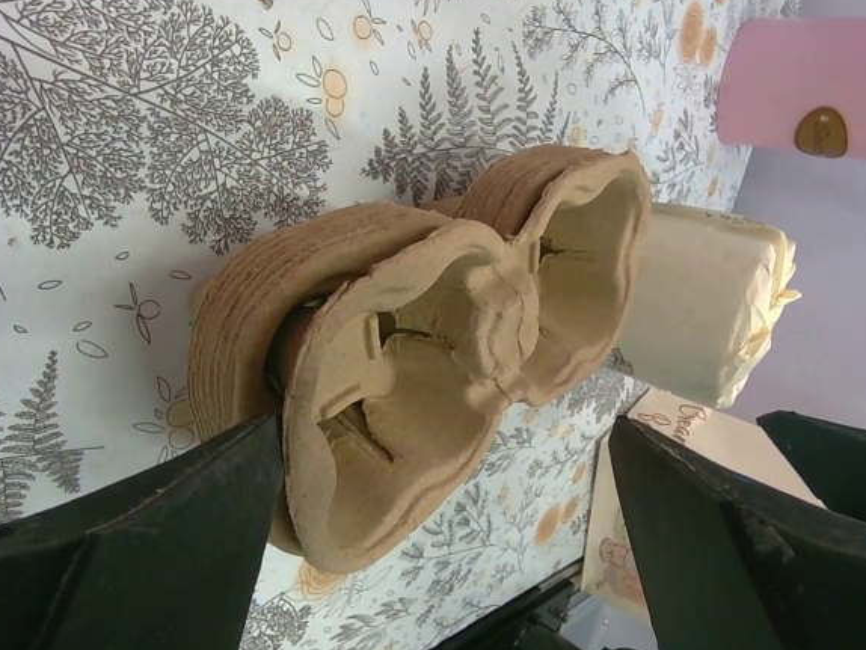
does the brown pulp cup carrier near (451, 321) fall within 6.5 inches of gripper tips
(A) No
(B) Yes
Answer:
B
